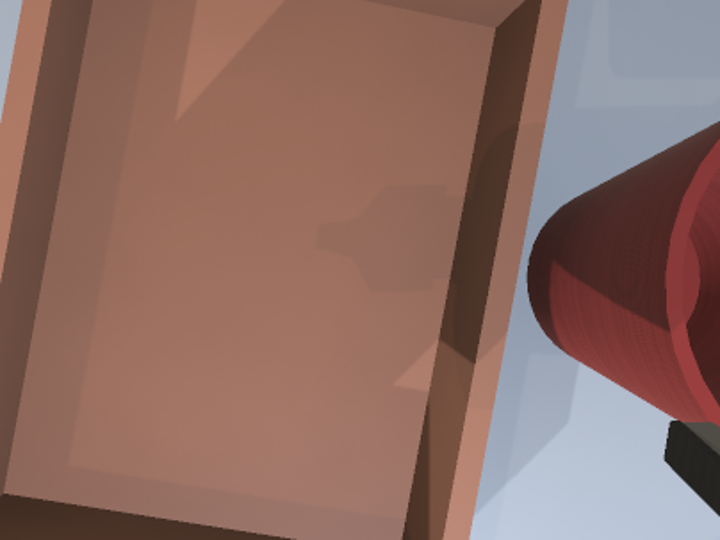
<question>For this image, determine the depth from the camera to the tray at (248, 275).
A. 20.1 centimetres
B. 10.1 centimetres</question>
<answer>A. 20.1 centimetres</answer>
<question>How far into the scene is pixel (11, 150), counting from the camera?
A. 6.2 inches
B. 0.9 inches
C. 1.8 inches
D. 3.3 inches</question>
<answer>A. 6.2 inches</answer>
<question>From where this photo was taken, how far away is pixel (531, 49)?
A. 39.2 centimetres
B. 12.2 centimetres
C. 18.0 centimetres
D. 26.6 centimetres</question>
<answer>C. 18.0 centimetres</answer>
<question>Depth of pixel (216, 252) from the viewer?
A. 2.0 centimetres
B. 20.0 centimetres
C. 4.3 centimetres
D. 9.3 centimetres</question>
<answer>B. 20.0 centimetres</answer>
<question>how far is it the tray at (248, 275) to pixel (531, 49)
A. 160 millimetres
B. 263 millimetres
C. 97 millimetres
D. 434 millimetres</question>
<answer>C. 97 millimetres</answer>
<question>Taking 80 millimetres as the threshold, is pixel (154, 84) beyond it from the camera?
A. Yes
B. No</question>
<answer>A. Yes</answer>
